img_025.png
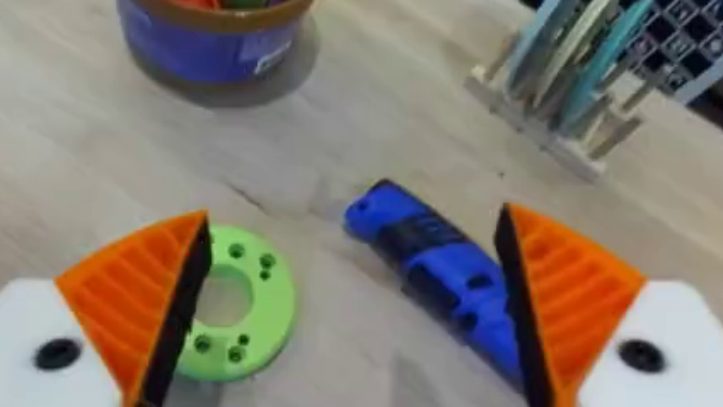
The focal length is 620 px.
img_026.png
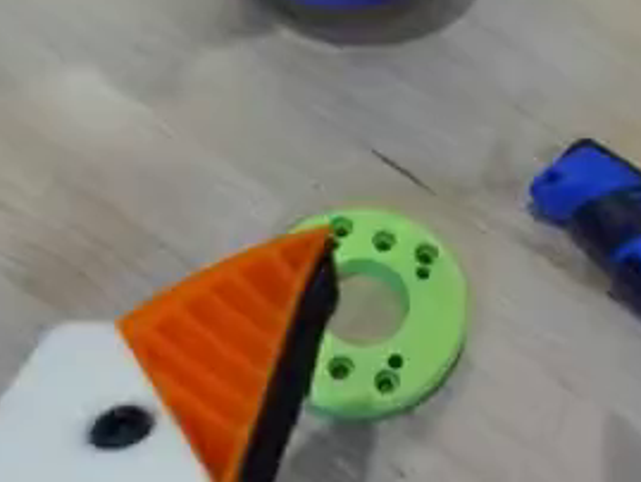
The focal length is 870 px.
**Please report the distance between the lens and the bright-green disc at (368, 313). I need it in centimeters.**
The range from the camera to the bright-green disc at (368, 313) is 38.3 centimeters.

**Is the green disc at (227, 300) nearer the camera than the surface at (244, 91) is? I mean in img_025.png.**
Yes

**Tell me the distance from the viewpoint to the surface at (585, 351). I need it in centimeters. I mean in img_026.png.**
The camera is separated from the surface at (585, 351) by 38.2 centimeters.

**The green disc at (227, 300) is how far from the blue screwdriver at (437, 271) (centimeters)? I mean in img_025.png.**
The distance from the blue screwdriver at (437, 271) to the green disc at (227, 300) is 12.7 centimeters.

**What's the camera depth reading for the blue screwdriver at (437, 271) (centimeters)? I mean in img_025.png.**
The blue screwdriver at (437, 271) is at a depth of 38.3 centimeters.

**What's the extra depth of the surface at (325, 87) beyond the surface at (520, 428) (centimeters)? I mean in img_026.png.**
The camera's distance to the surface at (325, 87) is greater than its distance to the surface at (520, 428) by 6.2 centimeters.

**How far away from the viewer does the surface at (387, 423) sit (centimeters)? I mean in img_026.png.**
As far as I can tell, the surface at (387, 423) is 36.9 centimeters from the camera.

